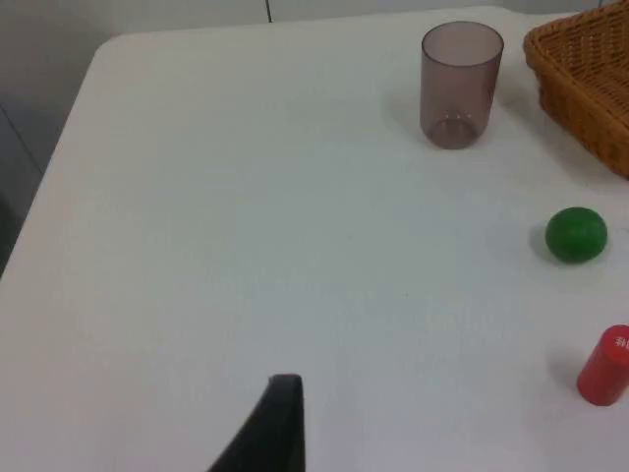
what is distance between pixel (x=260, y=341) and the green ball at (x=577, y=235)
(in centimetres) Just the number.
25.0
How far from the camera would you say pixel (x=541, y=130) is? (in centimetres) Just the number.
58.7
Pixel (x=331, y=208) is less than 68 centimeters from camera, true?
yes
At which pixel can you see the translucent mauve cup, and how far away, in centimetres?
(x=461, y=83), 51.5 centimeters
